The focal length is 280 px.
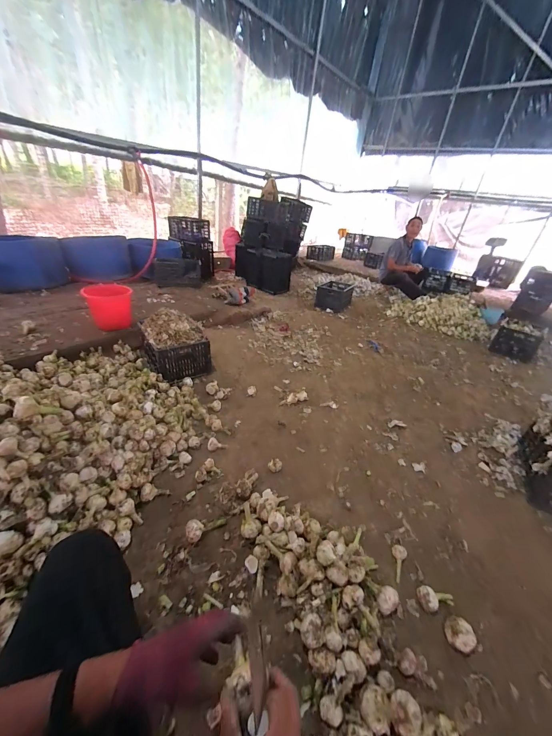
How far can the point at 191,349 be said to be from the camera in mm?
1654

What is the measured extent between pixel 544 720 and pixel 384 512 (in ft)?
1.826

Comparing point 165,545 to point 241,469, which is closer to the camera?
point 165,545

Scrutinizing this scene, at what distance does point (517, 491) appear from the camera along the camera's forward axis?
1274 mm

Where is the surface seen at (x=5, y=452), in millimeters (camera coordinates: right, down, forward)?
(-794, 248, 821)

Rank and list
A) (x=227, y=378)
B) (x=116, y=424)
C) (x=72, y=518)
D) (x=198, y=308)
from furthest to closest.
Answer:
(x=198, y=308), (x=227, y=378), (x=116, y=424), (x=72, y=518)

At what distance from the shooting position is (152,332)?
5.332 feet

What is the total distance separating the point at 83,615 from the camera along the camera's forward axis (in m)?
0.511

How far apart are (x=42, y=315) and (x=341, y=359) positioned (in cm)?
221.8

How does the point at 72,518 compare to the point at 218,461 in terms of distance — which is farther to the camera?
the point at 218,461

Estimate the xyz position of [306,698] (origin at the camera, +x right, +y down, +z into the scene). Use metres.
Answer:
(0.071, 0.777, 0.657)

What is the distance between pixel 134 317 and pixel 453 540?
7.541 ft

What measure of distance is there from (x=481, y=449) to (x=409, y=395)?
20.12 inches

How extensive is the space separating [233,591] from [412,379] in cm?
176.9

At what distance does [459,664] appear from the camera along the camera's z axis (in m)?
0.759

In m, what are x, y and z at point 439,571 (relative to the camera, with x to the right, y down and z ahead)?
(0.547, 0.681, 0.935)

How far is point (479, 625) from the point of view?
0.817m

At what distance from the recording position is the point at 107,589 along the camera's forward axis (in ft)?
1.798

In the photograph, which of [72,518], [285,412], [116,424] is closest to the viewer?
[72,518]

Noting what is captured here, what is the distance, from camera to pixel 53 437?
927 millimetres

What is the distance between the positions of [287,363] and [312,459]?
89.2 centimetres

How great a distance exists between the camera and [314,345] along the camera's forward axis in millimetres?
2406

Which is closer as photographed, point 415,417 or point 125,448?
point 125,448
